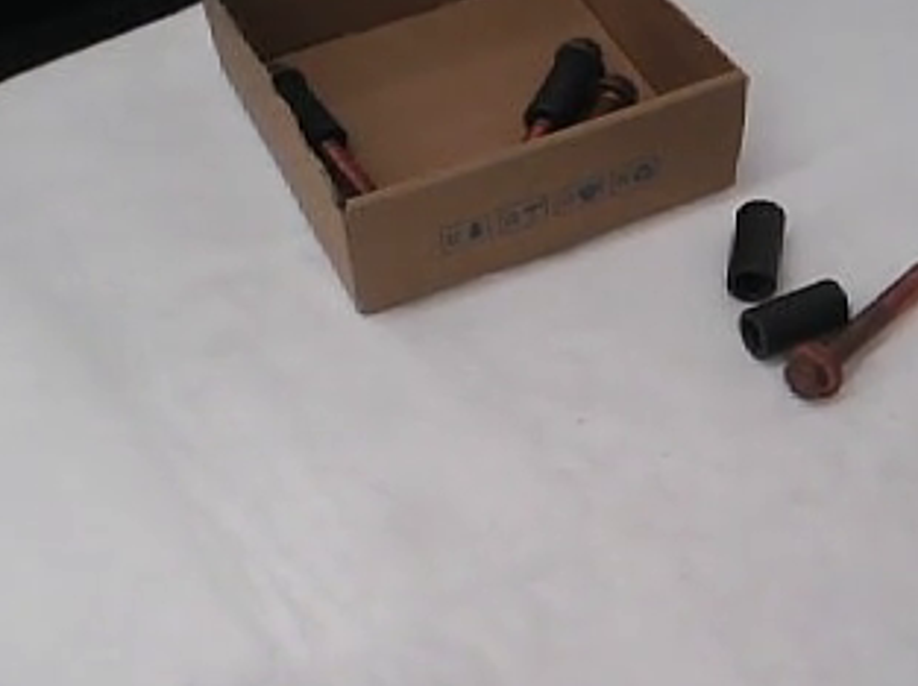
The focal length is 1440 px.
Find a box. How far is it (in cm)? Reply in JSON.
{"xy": [529, 215], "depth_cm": 50.2}
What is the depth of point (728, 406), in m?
0.484
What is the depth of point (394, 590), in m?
0.445
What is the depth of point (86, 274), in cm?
52.1
